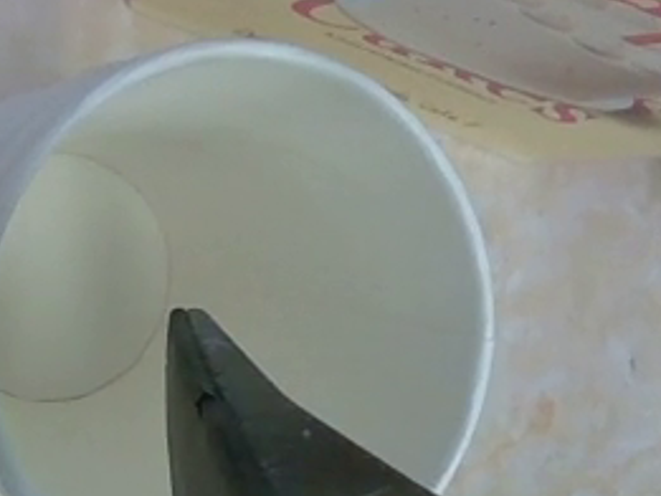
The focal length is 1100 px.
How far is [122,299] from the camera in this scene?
0.278 metres

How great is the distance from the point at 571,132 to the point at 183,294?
0.830ft

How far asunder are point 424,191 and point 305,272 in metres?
0.039

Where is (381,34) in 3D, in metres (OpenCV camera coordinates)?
(0.016, -0.077, 0.404)

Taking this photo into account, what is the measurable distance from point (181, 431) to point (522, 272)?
0.427m

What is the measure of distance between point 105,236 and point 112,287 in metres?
0.013

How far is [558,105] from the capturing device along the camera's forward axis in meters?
0.438

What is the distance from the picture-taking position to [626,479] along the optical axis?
1.926 feet

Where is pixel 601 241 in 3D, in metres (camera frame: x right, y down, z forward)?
(0.123, -0.004, 0.567)

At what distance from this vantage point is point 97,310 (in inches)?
10.82

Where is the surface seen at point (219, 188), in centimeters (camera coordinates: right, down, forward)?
(-2.5, -1.3, 24.2)

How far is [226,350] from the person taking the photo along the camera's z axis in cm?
12.9

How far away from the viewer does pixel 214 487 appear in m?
0.104

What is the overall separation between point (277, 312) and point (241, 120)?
44 millimetres

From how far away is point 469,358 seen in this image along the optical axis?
193mm

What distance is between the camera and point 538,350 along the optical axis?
55.2 cm

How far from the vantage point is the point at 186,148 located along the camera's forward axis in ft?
0.785
